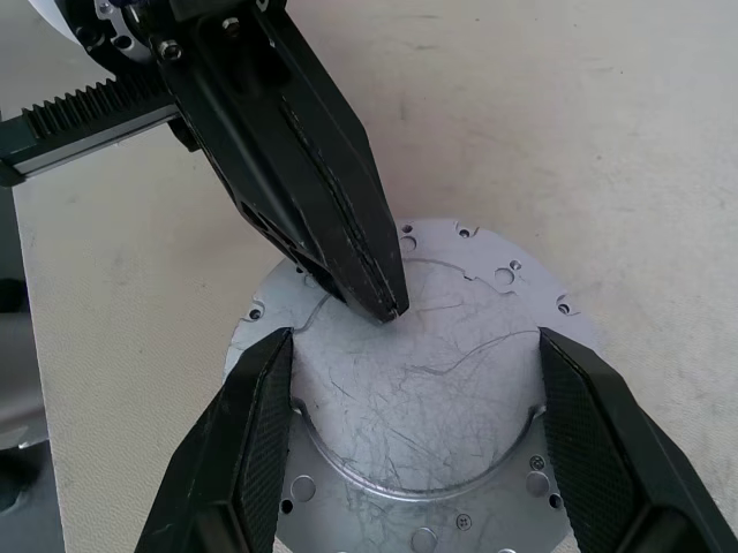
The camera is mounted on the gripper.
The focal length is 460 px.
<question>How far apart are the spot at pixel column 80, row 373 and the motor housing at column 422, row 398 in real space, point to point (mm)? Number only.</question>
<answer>110</answer>
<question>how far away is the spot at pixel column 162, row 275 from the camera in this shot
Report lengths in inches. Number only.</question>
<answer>6.0</answer>
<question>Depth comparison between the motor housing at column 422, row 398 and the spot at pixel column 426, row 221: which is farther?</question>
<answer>spot at pixel column 426, row 221</answer>
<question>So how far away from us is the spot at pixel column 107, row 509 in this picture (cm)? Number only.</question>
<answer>12.2</answer>
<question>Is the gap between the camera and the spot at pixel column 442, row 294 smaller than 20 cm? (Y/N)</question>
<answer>Y</answer>
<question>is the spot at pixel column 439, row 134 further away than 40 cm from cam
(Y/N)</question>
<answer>N</answer>
